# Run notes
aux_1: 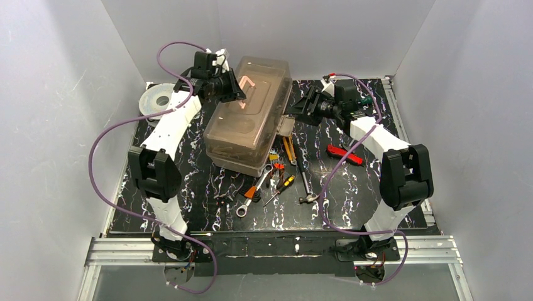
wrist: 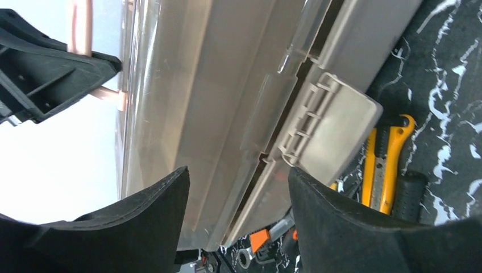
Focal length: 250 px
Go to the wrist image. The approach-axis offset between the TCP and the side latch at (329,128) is 2.0 inches.
